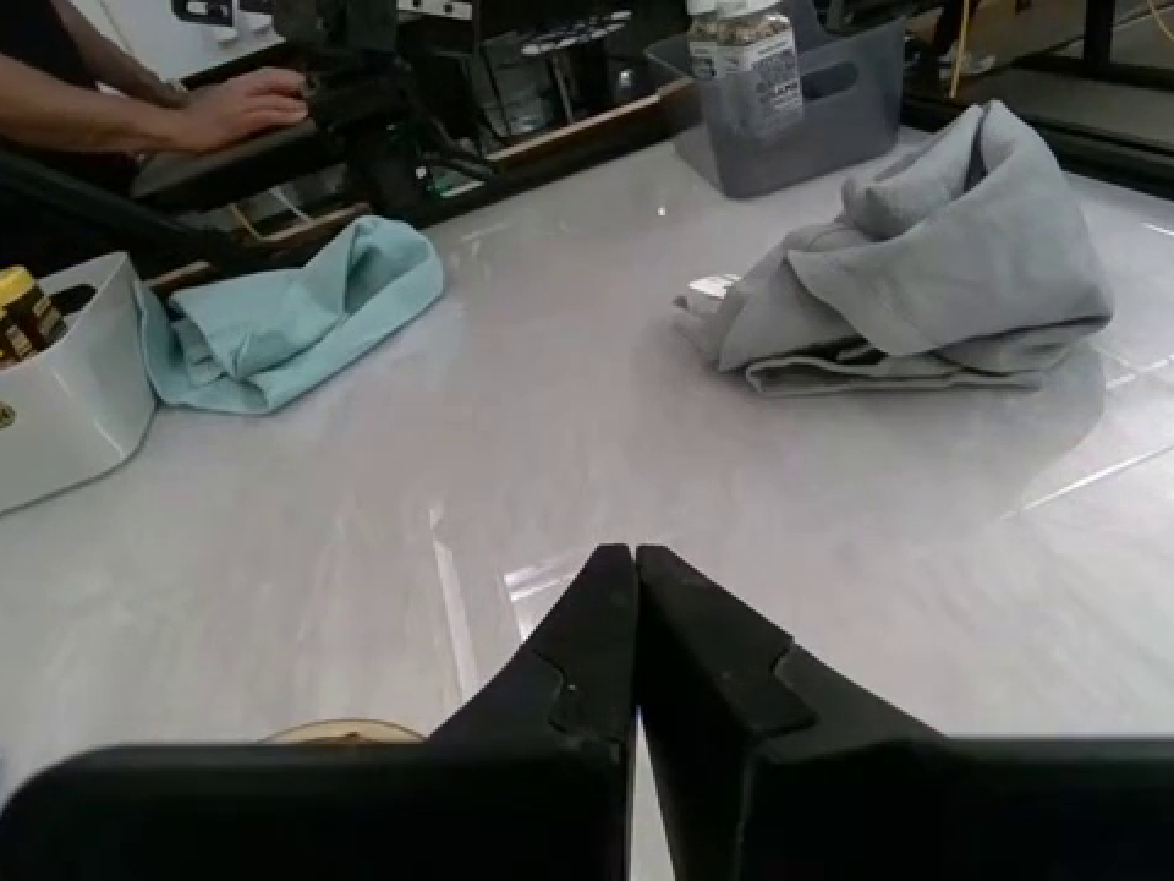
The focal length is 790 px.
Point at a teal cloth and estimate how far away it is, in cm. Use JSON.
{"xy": [270, 329], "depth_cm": 51.2}
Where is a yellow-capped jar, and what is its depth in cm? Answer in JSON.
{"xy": [8, 289], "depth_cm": 45.9}
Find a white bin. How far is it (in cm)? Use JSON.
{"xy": [74, 395], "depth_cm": 45.4}
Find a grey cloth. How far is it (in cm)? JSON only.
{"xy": [933, 292], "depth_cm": 28.5}
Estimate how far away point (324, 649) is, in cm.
30.1
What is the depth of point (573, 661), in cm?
7.1
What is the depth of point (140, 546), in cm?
39.9
